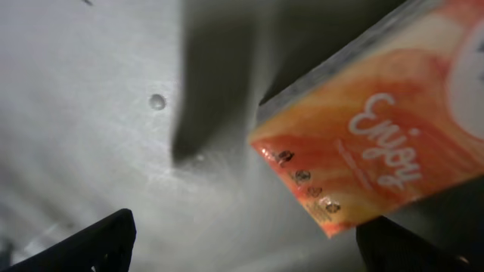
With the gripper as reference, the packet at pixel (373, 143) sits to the right.
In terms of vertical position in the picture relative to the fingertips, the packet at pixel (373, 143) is further up.
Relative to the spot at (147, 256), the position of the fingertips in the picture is higher.
